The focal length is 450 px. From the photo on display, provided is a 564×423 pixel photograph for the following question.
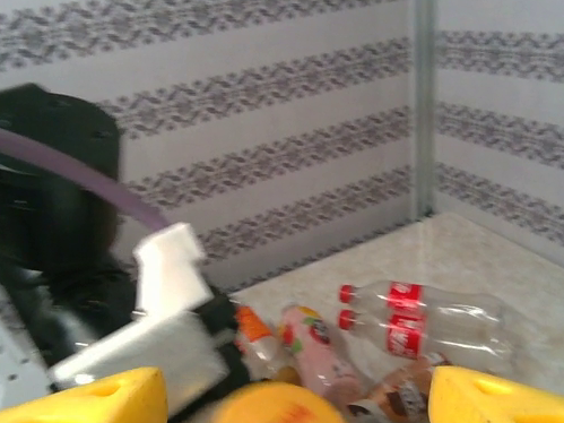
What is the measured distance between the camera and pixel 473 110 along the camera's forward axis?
826 millimetres

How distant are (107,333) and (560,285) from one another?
2.394 feet

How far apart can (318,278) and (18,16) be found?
606mm

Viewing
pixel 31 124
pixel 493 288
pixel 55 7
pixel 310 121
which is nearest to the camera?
pixel 31 124

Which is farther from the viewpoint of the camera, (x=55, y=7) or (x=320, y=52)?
(x=320, y=52)

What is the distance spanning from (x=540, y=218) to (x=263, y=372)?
0.55 metres

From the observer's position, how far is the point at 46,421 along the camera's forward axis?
71mm

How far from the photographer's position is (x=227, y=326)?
15.3 cm

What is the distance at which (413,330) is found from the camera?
0.58m

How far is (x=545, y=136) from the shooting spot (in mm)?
705

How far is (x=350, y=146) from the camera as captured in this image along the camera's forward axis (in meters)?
0.90

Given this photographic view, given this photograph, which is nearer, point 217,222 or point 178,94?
point 178,94

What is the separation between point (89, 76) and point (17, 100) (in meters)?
0.52

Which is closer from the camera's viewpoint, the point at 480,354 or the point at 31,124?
the point at 31,124

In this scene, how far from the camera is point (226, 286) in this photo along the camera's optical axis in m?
0.89

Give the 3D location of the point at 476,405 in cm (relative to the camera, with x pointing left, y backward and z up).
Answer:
(-3.2, -7.1, -3.2)

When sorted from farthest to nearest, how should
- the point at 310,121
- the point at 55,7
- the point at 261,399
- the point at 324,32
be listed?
the point at 310,121, the point at 324,32, the point at 55,7, the point at 261,399

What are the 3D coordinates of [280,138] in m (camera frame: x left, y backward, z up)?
(0.002, -0.825, 0.134)

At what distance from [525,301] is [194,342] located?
0.68m

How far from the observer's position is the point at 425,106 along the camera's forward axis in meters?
0.91

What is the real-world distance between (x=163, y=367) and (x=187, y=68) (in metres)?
0.65

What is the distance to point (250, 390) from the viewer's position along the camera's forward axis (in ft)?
0.29

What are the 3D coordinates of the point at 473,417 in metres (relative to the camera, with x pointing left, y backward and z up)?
(-0.032, -0.071, -0.034)
